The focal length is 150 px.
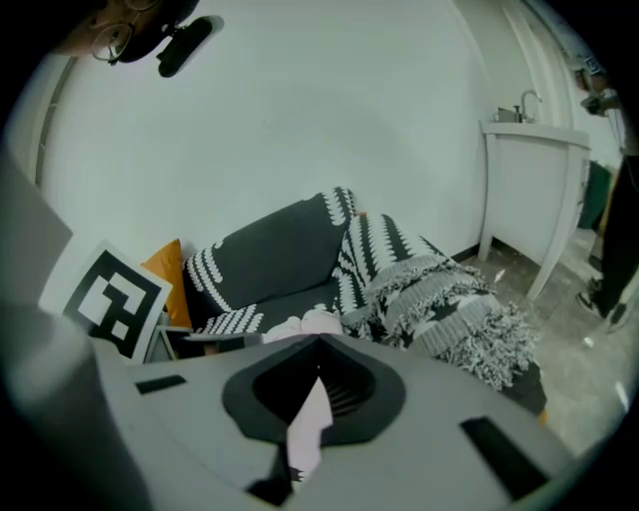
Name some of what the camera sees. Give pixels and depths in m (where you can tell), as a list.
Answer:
- seat [250, 310]: 0.566 m
- cloth [310, 322]
- fringed throw [438, 300]: 0.149 m
- white sink stand [529, 151]

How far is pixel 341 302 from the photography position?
0.413 m

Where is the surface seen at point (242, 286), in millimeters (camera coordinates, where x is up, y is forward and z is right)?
(-123, 547, -307)

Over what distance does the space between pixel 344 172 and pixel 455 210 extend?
578 millimetres

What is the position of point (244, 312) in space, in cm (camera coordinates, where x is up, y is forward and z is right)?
(-24.1, 57.1, -32.0)

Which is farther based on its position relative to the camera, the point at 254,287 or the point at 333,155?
the point at 254,287

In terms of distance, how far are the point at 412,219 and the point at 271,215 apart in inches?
22.75

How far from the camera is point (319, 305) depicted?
45.3cm

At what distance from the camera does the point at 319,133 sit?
410mm

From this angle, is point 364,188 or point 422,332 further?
point 364,188

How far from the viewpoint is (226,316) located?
0.590 m

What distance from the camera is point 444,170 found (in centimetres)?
48.1

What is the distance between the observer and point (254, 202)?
500 mm

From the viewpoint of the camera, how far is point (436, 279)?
0.171 metres

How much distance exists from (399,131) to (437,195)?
31.4 cm

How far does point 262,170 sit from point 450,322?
593 millimetres

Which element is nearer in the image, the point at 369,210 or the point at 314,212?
the point at 314,212

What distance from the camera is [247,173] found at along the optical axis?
45.1 centimetres
